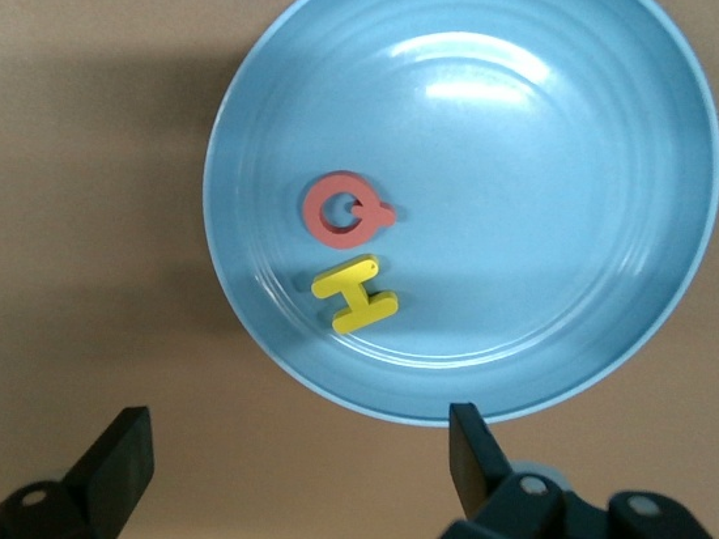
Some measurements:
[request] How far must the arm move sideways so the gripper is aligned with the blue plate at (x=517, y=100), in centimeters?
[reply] Right: 8 cm
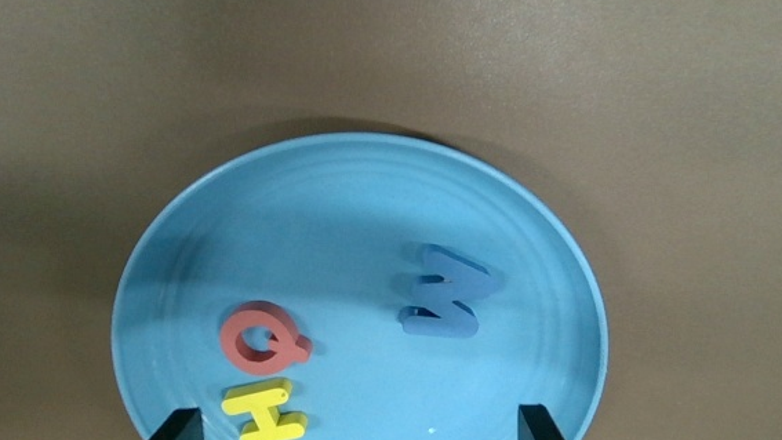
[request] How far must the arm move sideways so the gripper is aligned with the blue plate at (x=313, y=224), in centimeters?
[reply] Left: 2 cm
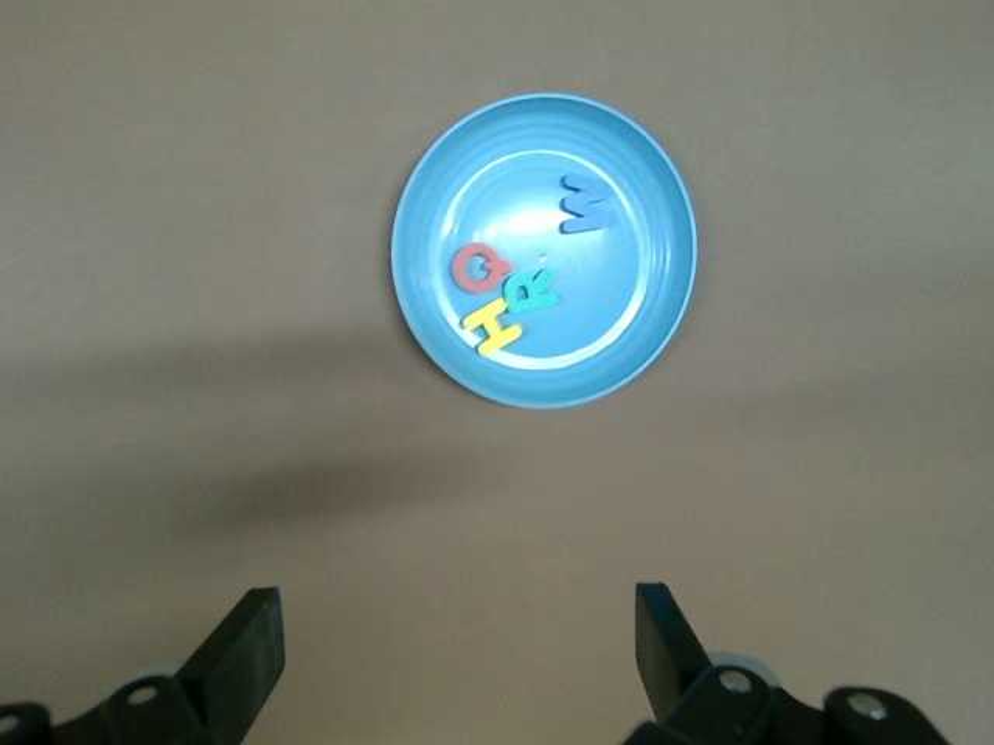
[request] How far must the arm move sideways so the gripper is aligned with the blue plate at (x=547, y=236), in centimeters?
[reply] Right: 4 cm
